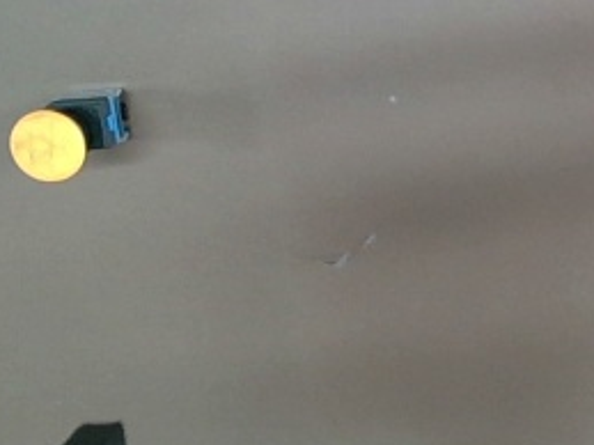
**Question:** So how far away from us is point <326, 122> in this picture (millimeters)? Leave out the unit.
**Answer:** 544

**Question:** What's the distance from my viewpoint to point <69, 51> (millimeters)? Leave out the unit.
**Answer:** 552

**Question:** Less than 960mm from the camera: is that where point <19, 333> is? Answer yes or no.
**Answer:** Yes

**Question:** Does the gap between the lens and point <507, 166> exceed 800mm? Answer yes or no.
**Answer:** No

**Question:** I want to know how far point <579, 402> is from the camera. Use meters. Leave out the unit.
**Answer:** 0.584

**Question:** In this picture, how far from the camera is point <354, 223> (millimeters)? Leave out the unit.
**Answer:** 564

